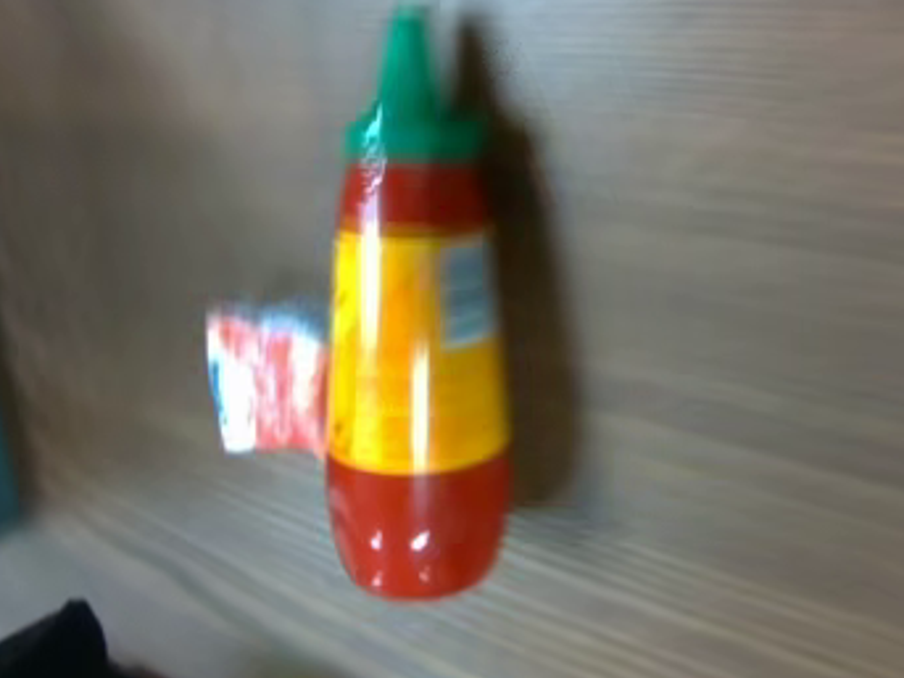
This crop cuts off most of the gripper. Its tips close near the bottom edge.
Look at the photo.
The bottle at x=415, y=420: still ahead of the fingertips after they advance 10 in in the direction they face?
nope
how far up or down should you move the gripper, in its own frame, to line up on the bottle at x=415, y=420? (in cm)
6.0 cm down
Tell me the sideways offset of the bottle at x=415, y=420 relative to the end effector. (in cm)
3.2 cm to the left
